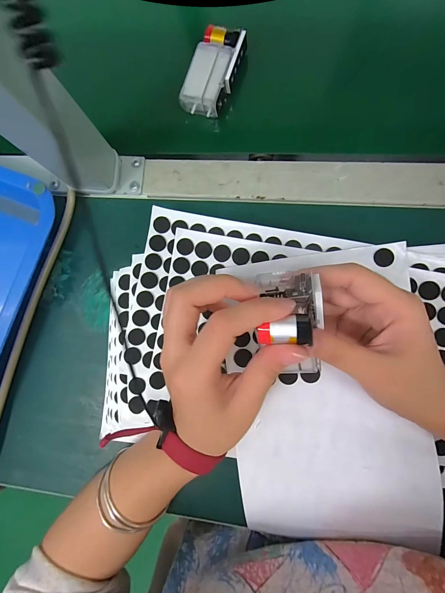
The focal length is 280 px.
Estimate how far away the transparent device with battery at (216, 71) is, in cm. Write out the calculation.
Opposite edges: (227, 29), (197, 115)
Actual size ≈ 8.7 cm
Size in pixels = √((227 - 197)² + (115 - 29)²) = 91 px
Distance from the camera = focal length × actual size / size in pixels = 280 × 8.7 / 91 = 26.8 cm
